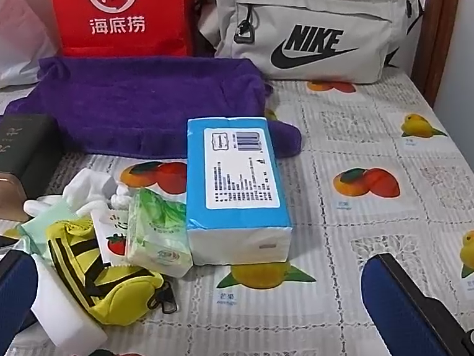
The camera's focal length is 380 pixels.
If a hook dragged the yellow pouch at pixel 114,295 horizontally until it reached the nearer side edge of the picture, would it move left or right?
Left
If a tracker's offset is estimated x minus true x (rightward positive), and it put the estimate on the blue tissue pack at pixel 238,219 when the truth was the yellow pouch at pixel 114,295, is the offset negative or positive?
Positive
